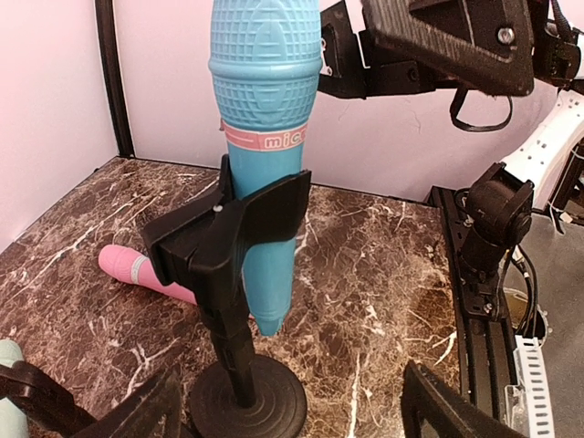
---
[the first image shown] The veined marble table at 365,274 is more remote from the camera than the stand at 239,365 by 22.0 centimetres.
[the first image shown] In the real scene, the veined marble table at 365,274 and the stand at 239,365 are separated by 25.7 centimetres, point to point.
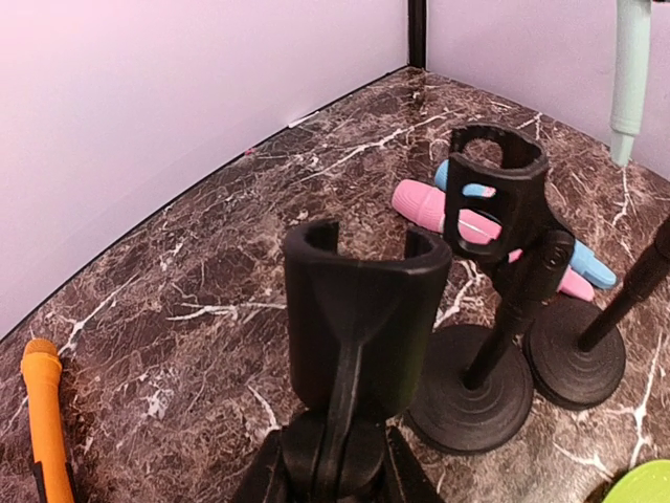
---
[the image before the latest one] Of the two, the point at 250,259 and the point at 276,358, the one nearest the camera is the point at 250,259.
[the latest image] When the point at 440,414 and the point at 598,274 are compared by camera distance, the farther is the point at 598,274.
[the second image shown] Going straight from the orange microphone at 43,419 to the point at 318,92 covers 62.3 centimetres.
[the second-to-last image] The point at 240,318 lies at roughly 15.5 centimetres from the camera.
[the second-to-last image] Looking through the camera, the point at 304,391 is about 25.9 centimetres away.
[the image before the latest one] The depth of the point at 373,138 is 56.1 centimetres.
